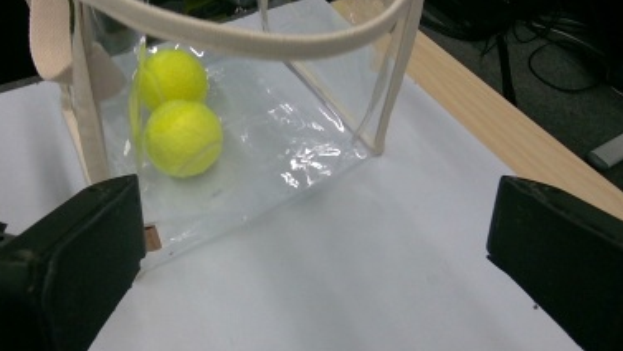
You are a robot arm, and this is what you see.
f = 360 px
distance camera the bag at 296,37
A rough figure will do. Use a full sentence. From where the picture was taken, the bag at 296,37 is about 12 cm away.
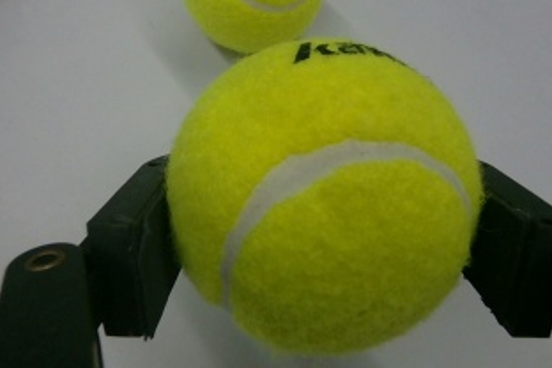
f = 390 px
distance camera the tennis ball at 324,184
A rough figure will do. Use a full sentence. From where the picture was taken, the tennis ball at 324,184 is about 6 cm away.
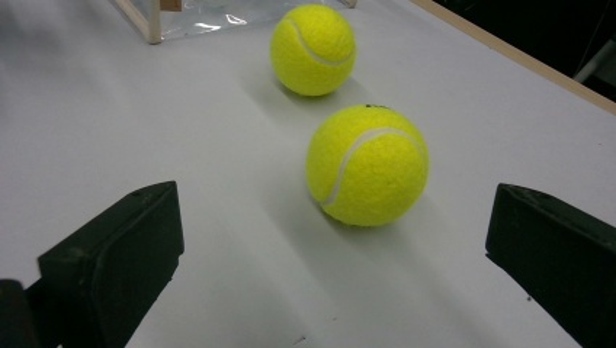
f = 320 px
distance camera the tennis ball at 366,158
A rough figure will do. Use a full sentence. From where the picture was taken, the tennis ball at 366,158 is about 14 cm away.
